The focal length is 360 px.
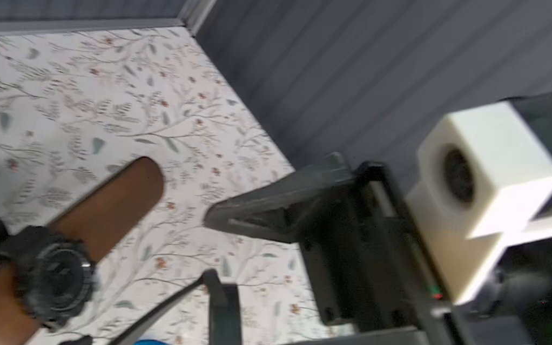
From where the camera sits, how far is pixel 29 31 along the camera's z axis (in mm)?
510

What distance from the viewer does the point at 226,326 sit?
8.3cm

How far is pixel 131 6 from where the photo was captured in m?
0.706

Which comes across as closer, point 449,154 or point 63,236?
point 449,154

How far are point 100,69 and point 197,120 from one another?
0.190m

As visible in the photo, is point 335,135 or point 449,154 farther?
point 335,135

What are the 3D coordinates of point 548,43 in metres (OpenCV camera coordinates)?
(0.402, -0.182, 0.625)

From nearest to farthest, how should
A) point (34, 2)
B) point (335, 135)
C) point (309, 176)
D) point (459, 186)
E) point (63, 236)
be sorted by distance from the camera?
1. point (459, 186)
2. point (309, 176)
3. point (63, 236)
4. point (34, 2)
5. point (335, 135)

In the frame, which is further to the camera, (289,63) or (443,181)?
(289,63)

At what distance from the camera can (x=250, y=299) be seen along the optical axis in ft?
1.753

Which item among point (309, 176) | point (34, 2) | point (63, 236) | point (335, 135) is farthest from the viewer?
point (335, 135)

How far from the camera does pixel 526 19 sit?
62.7cm

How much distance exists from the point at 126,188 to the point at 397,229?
0.719ft

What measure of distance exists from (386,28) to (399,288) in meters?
0.628

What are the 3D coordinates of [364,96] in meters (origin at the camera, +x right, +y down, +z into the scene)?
(0.167, -0.140, 0.761)

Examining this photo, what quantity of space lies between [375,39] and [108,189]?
0.597 meters

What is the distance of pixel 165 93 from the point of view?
65.2 centimetres

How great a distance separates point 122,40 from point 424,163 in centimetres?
64.5

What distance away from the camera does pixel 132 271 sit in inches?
16.82

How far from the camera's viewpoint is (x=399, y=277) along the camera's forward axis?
17.6cm

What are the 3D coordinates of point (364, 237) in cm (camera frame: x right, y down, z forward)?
(4.5, 3.2, 20.1)

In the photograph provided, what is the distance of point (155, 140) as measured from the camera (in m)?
0.570

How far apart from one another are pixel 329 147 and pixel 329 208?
61.9 centimetres
